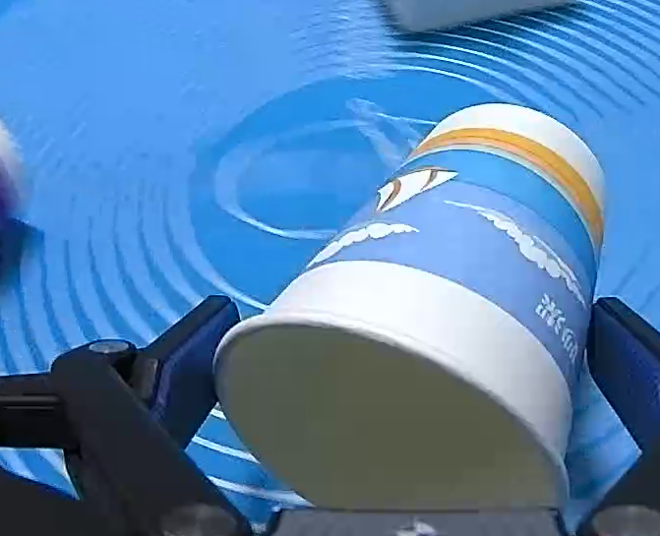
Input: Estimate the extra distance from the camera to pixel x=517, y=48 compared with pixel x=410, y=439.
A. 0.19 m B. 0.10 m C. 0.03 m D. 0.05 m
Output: A. 0.19 m
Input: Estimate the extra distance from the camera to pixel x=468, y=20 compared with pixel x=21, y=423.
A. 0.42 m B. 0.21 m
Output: B. 0.21 m
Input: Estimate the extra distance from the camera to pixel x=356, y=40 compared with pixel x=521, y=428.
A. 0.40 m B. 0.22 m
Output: B. 0.22 m
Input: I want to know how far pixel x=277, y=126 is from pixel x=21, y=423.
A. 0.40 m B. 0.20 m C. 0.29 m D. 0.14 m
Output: B. 0.20 m
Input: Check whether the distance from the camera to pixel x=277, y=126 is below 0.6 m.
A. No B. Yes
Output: B. Yes
